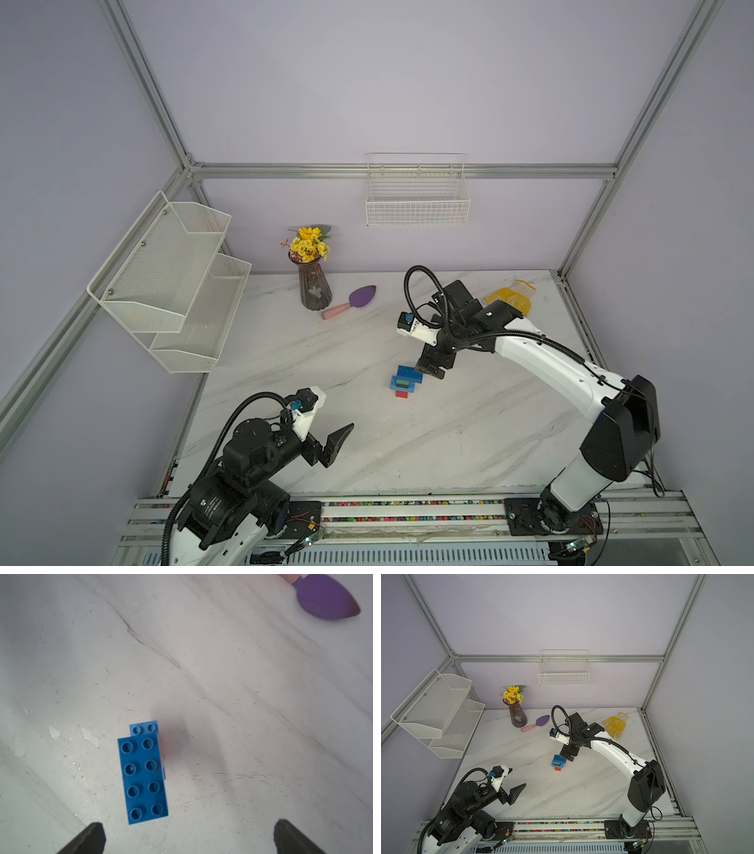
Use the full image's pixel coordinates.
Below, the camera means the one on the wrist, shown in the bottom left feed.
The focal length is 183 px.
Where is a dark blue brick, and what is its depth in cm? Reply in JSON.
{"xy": [142, 778], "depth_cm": 14.5}
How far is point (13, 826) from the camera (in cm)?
23.5
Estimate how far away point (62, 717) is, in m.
0.251
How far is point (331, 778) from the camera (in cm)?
28.8
